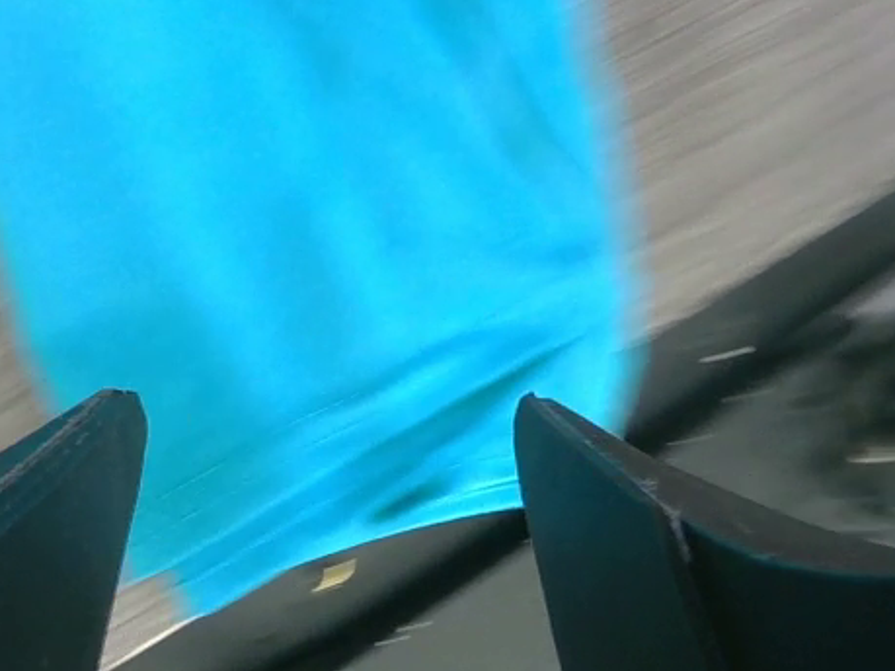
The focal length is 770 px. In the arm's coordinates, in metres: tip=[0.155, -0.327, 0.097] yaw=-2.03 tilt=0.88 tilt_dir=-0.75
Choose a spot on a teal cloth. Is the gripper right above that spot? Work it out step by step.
Teal cloth: pixel (268, 145)
Spot straight below the gripper: (247, 377)
Error right in the picture ≈ 0.005 m
Error up in the picture ≈ 0.065 m
Picture right, in the arm's axes = (cos(yaw), sin(yaw)) = (cos(-2.03), sin(-2.03)) = (-0.443, -0.896)
Picture up, in the arm's axes = (-sin(yaw), cos(yaw)) = (0.896, -0.443)
Move = error right * picture right + error up * picture up = 0.005 * (-0.443, -0.896) + 0.065 * (0.896, -0.443) = (0.056, -0.033) m
Target = tip + move = (0.155, -0.327) + (0.056, -0.033) = (0.211, -0.360) m
Length of the move = sqrt(0.056^2 + (-0.033)^2) = 0.065 m
Lined up (within 0.02 m)? 0.065 >= 0.02, so no
